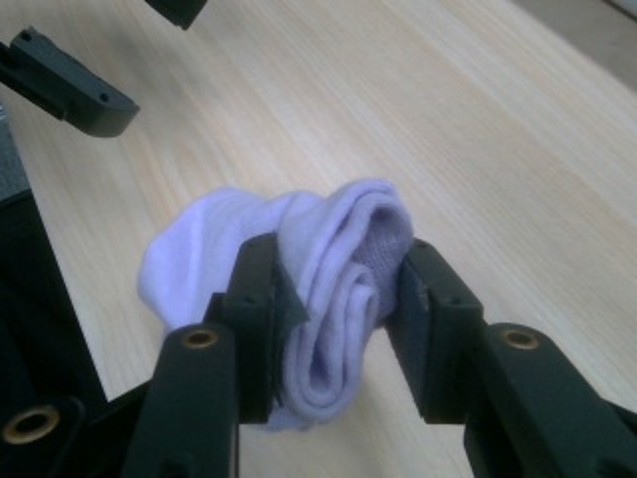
Looking at this photo, would you say the rolled pale lilac sock at 309,289 is nearer to the camera than the spot at pixel 602,24?
Yep
what depth is the spot at pixel 570,118 at
In m, please.
0.182 m
How much extra distance from the camera does the spot at pixel 219,20 have compared with the spot at pixel 558,98? In m, please.
0.033 m
